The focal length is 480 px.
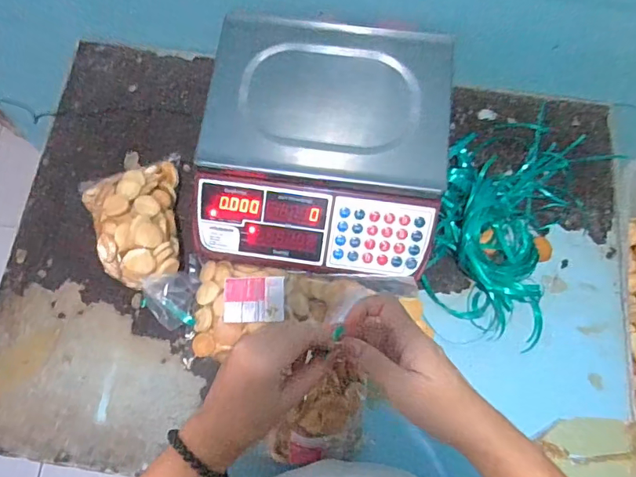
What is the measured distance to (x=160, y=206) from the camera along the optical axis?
581 millimetres

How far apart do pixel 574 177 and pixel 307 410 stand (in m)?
0.529

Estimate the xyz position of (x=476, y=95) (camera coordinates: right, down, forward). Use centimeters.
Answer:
(23.2, -21.0, 75.9)

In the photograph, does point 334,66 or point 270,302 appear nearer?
point 270,302

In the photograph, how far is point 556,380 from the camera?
0.609m

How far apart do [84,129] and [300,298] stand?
408 mm

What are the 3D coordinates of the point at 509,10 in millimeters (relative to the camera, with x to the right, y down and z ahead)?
(340, -408, 938)

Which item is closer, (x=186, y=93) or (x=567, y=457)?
(x=567, y=457)

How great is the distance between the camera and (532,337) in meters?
0.620

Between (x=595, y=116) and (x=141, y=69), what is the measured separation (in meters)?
0.681

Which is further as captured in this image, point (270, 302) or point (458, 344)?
point (458, 344)

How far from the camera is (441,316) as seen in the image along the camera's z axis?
2.061ft

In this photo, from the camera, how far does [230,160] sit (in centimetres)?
58.6

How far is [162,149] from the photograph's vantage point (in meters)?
0.688

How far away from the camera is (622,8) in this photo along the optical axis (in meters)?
0.854

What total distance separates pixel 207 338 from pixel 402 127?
0.351m

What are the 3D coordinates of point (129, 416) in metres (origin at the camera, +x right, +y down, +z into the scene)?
(-0.229, 0.216, 0.541)

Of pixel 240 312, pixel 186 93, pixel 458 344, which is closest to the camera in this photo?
pixel 240 312

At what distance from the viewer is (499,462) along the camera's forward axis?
1.085 feet

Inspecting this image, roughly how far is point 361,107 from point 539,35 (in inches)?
19.68

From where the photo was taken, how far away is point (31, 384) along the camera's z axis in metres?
0.550

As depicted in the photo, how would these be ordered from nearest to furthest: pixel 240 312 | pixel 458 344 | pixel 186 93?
pixel 240 312, pixel 458 344, pixel 186 93

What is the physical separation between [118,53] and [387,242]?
1.689 feet
